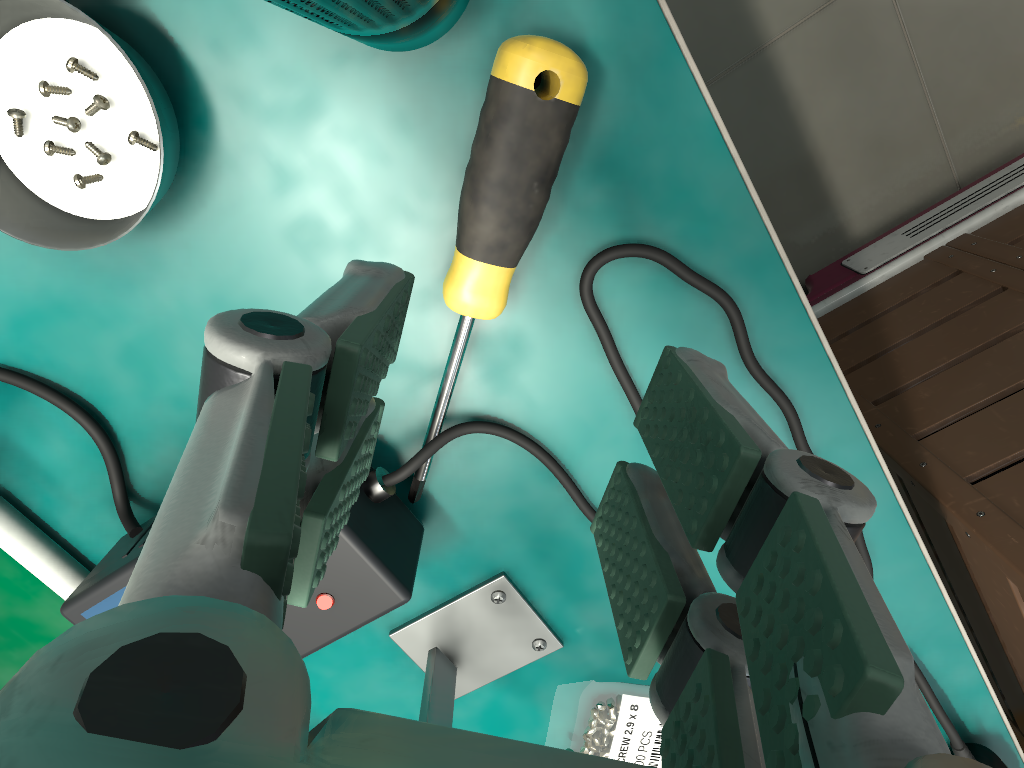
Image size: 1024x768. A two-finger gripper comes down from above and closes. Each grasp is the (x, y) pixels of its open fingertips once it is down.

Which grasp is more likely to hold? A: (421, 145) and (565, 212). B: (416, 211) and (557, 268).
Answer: B

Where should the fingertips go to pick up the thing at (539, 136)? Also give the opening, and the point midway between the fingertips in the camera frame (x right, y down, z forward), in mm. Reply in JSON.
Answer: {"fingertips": [[405, 191], [623, 150]], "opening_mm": 85, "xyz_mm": [0, -81, 240]}

